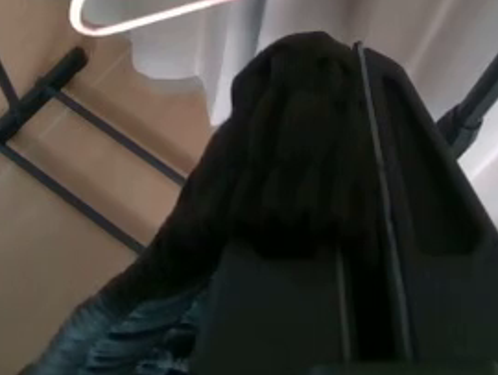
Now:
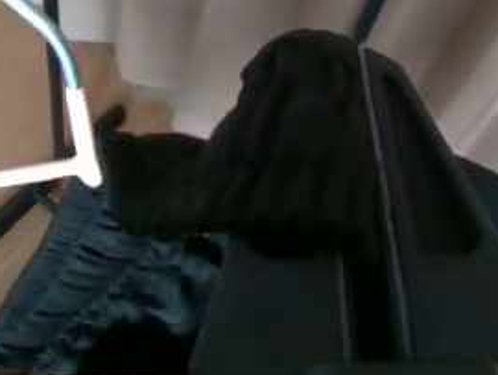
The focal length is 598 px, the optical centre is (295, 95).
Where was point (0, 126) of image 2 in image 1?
out of view
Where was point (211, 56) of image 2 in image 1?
out of view
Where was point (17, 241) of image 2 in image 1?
out of view
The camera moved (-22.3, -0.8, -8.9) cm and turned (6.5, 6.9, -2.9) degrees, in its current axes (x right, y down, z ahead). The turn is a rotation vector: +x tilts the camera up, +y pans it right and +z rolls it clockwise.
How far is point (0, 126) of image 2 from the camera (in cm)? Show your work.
Same point in image 1: out of view, so can't triangulate
Estimated depth ≈ 122.7 cm
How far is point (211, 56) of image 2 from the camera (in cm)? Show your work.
Same point in image 1: out of view, so can't triangulate
Estimated depth ≈ 116.9 cm
